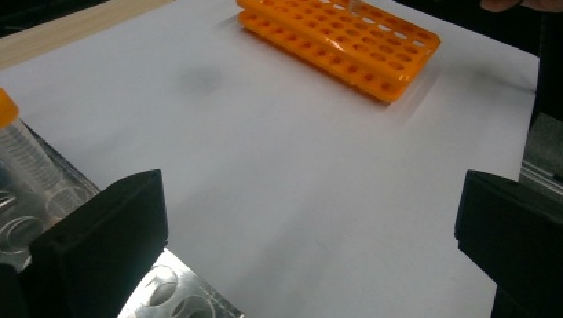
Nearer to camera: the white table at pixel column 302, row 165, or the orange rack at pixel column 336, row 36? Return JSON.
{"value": "white table"}
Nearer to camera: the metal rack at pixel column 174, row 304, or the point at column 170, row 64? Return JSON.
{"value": "metal rack at pixel column 174, row 304"}
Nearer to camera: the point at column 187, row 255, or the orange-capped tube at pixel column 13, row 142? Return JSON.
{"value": "orange-capped tube at pixel column 13, row 142"}
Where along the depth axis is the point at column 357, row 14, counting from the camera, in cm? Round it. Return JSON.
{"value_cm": 38}
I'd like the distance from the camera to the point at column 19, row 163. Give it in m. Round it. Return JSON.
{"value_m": 0.15}
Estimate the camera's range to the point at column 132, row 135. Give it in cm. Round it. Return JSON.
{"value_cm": 28}
